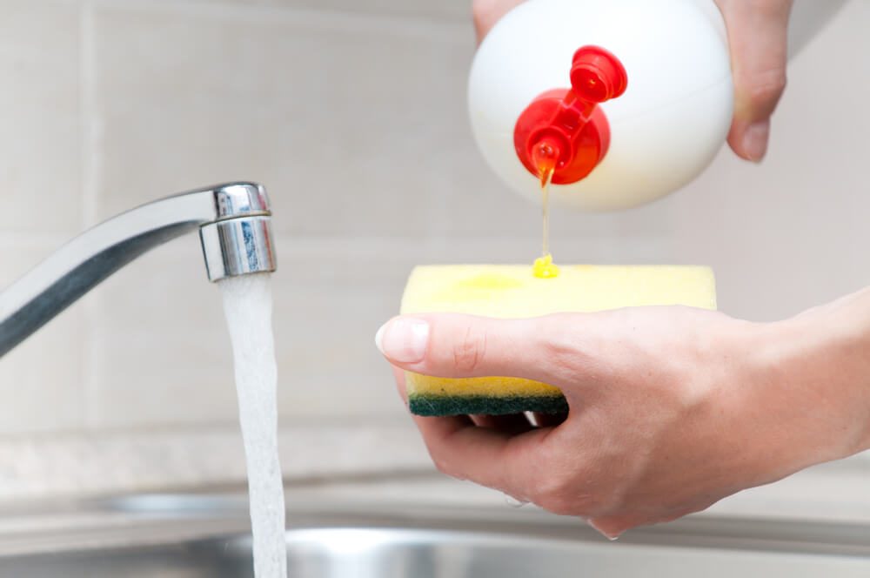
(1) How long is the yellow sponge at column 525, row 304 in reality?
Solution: 9.4 cm
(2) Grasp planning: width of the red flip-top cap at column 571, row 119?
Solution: 2.5 cm
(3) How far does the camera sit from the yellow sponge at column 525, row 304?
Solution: 42.4 cm
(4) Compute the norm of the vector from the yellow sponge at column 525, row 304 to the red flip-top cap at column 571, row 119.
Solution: 5.5 cm
